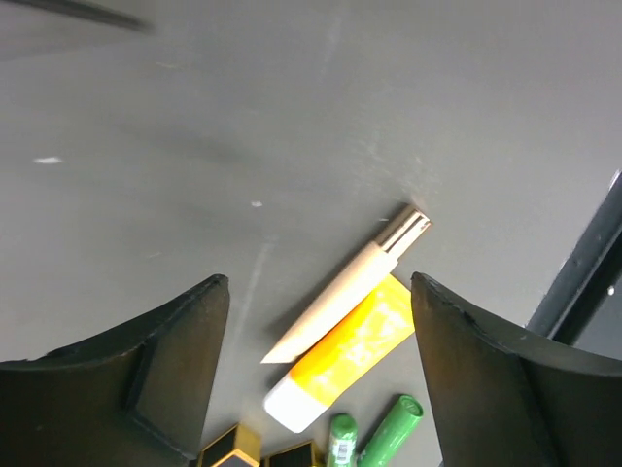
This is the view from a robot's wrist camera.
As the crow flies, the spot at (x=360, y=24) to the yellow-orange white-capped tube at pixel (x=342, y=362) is 18.3 cm.
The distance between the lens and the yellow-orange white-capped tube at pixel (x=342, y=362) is 22.9 cm.
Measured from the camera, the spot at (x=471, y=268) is 23.3 cm away.
